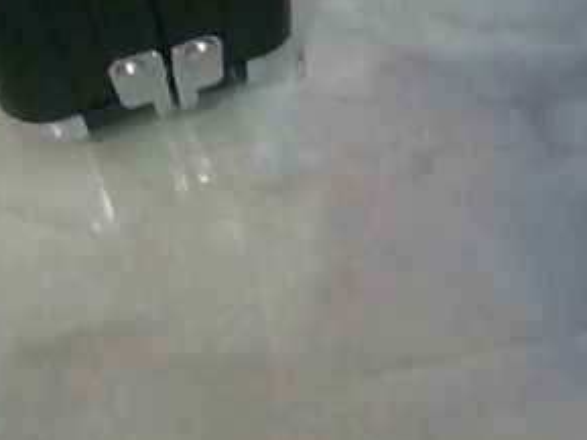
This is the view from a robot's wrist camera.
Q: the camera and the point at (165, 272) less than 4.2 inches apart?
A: Nope
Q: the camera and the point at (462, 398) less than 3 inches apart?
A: Nope
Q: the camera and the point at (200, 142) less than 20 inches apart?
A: Yep
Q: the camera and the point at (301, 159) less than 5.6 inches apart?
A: Nope
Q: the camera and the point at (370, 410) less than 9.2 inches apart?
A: Yep
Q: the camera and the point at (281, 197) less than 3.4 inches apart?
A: Nope
